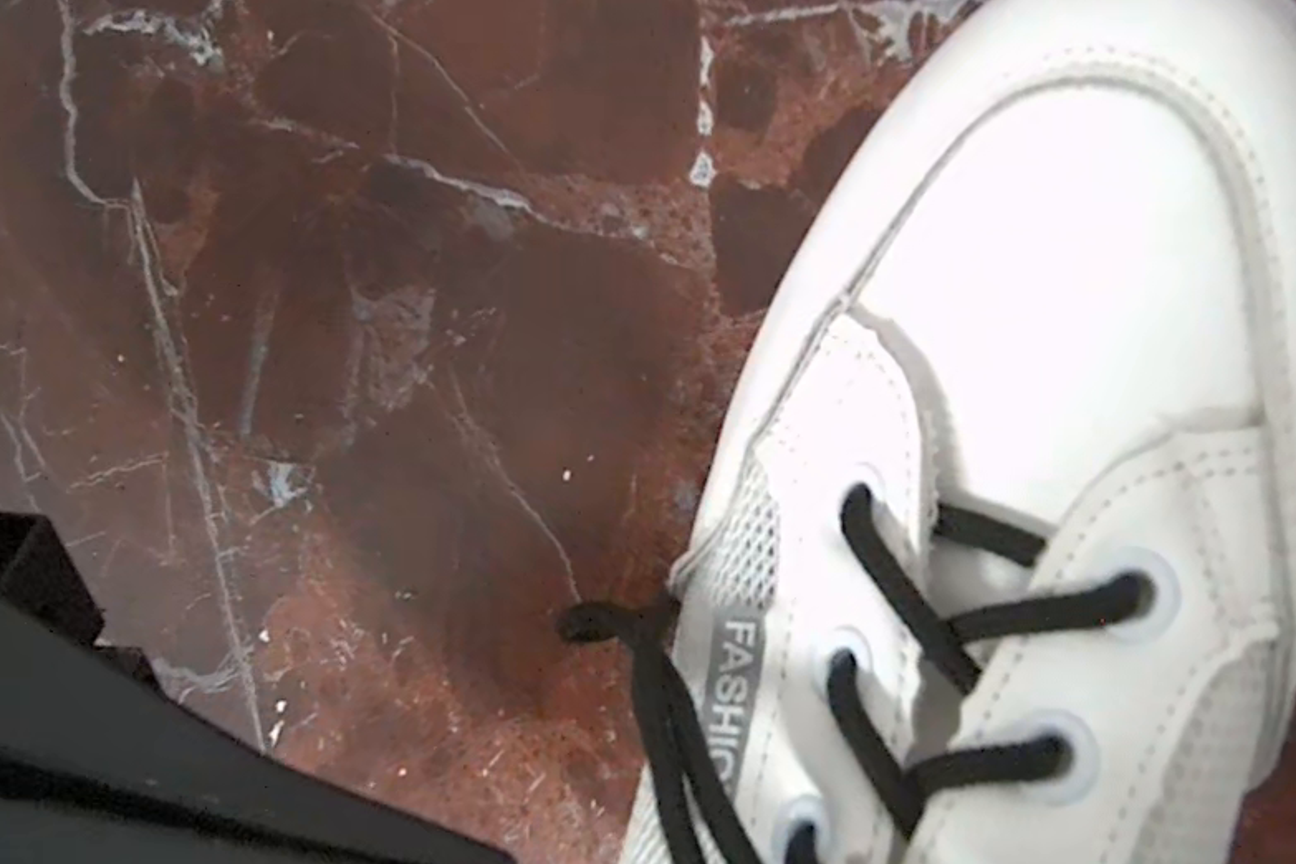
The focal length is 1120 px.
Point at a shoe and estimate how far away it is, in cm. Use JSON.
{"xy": [1032, 484], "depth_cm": 13.6}
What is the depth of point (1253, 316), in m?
0.131
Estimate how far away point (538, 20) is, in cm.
23.6
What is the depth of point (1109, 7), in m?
0.143
